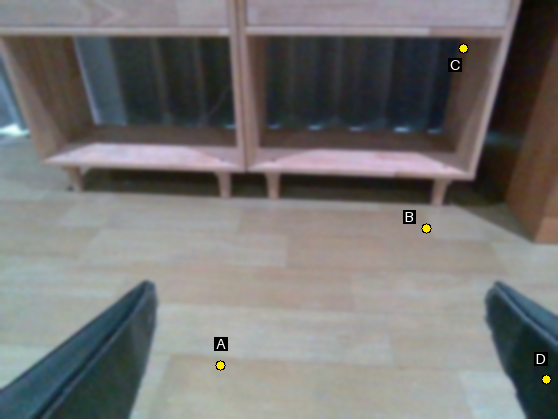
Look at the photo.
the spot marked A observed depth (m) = 0.714
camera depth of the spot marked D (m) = 0.080
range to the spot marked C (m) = 1.045
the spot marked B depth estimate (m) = 1.043
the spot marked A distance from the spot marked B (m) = 0.629
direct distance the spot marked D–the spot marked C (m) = 1.153
